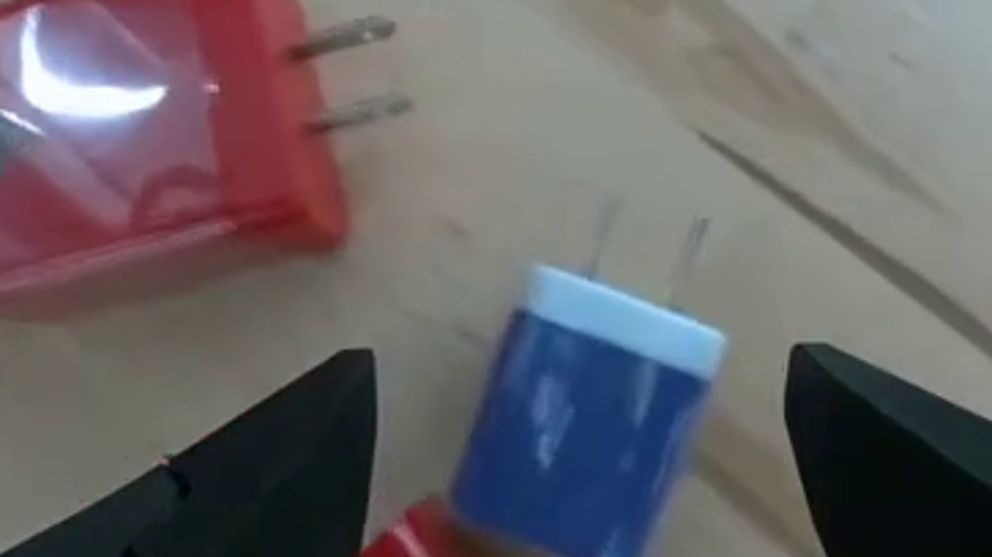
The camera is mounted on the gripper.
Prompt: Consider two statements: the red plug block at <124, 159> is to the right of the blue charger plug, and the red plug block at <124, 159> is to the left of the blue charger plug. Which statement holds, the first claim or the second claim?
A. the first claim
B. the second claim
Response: B.

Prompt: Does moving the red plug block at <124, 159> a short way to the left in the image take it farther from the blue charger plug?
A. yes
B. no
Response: A.

